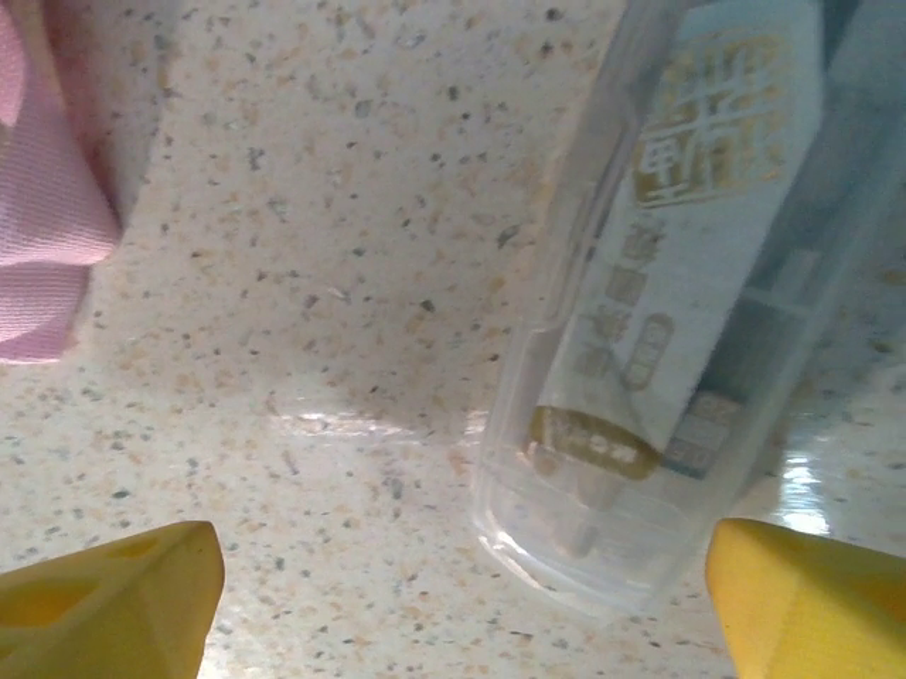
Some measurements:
Q1. In the robot's wrist image, does the tool tip move up or down to aim at the school supplies at (667, 311)?
1) up
2) down
A1. 1

Q2. How far is the school supplies at (667, 311) beyond where the jaws currently end, along the gripper axis?
1) 23 millimetres
2) 11 millimetres
3) 111 millimetres
4) 51 millimetres
A2. 2

